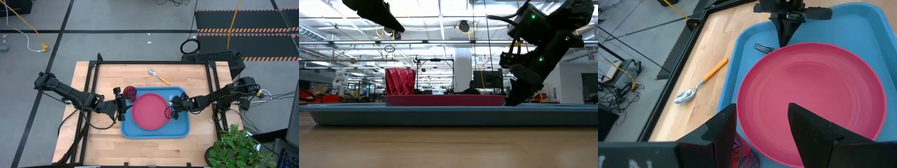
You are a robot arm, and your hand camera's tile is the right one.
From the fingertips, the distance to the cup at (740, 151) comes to 102 millimetres.
